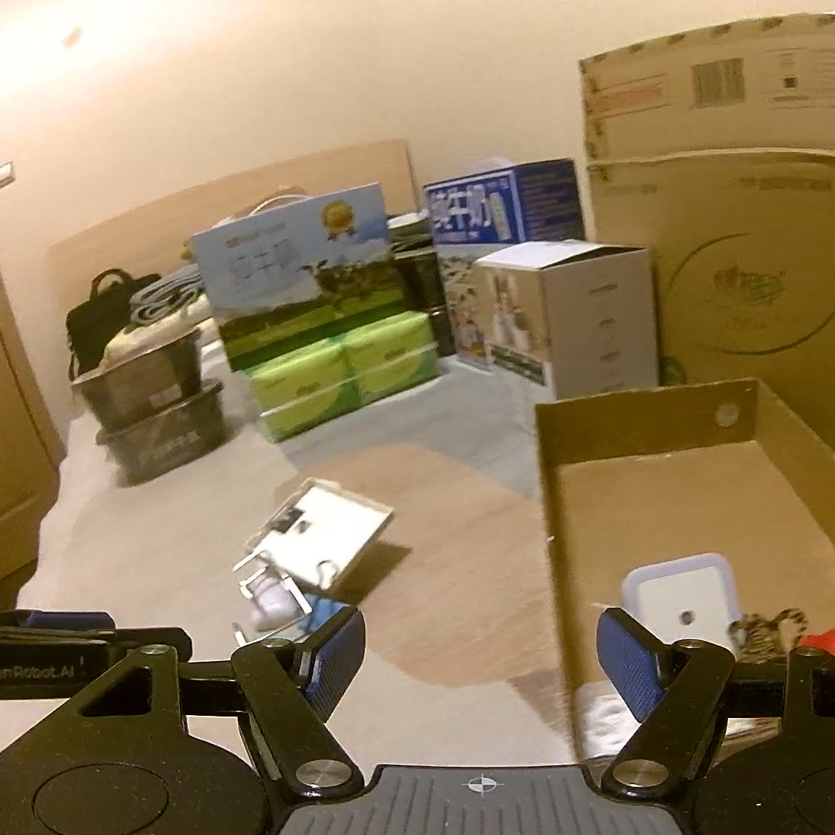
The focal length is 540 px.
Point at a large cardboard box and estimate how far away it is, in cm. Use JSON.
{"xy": [573, 309], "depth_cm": 46.4}
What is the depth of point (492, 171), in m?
0.55
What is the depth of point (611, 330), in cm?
49.2
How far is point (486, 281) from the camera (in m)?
0.52
